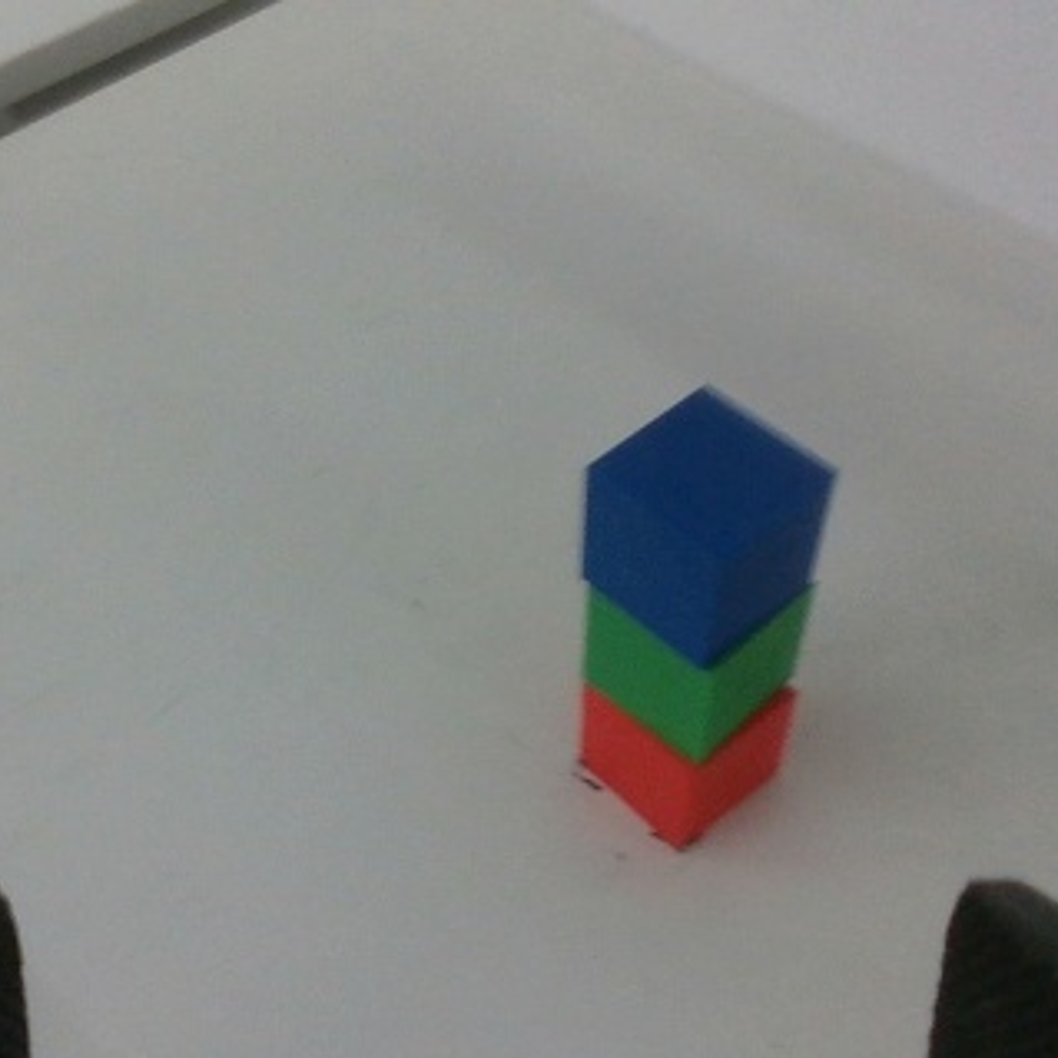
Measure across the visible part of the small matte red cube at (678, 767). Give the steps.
Real span ≈ 6.4 cm
Opposite edges: (588, 767), (777, 767)
Span in the image = 777 - 588 = 189 px
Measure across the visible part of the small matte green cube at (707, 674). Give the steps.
Real span ≈ 6.4 cm
Opposite edges: (585, 674), (791, 674)
Span in the image = 791 - 585 = 206 px
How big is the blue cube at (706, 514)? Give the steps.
Real span ≈ 6.7 cm
Opposite edges: (631, 616), (772, 427)
Span in the image = √((772 - 631)² + (616 - 427)²) = 236 px
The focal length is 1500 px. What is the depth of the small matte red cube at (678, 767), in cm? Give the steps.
Depth = focal length × real span / span in the image = 1500 × 6.4 / 189 = 50.8 cm
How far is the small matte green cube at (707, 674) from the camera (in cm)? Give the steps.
Depth = focal length × real span / span in the image = 1500 × 6.4 / 206 = 46.6 cm
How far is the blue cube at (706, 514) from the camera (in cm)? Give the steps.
Depth = focal length × real span / span in the image = 1500 × 6.7 / 236 = 42.6 cm
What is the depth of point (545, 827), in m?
0.525
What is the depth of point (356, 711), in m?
0.558
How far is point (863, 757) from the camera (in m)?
0.533
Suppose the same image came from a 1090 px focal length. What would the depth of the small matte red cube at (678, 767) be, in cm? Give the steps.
Depth = focal length × real span / span in the image = 1090 × 6.4 / 189 = 36.9 cm
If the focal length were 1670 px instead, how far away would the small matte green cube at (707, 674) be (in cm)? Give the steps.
Depth = focal length × real span / span in the image = 1670 × 6.4 / 206 = 51.9 cm
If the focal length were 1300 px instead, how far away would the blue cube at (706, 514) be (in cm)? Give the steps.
Depth = focal length × real span / span in the image = 1300 × 6.7 / 236 = 36.9 cm
